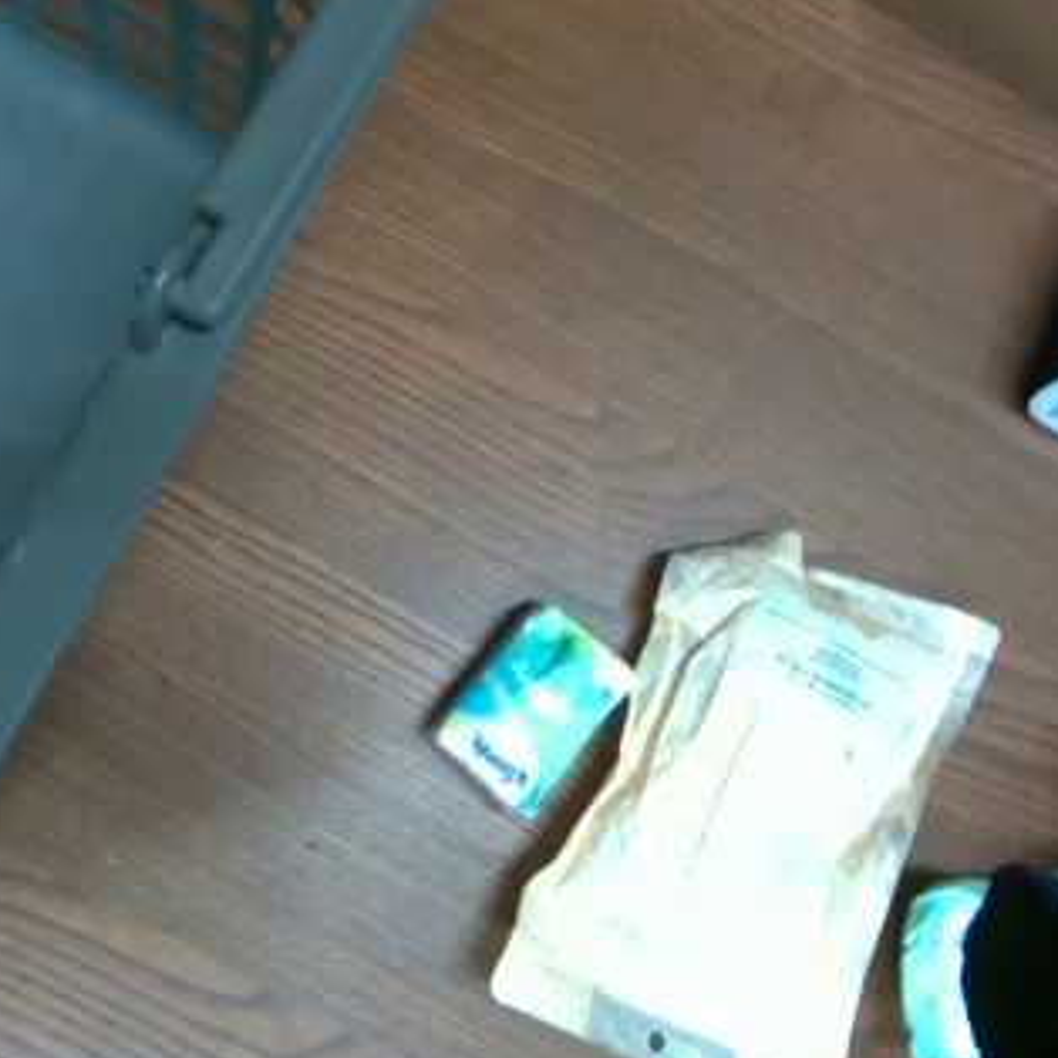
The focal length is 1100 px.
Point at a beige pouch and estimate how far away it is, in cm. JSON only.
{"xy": [705, 908], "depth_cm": 43.6}
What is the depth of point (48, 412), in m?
0.431
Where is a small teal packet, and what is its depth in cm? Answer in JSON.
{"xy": [547, 689], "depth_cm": 44.0}
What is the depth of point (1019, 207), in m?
0.536
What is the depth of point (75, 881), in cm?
43.4
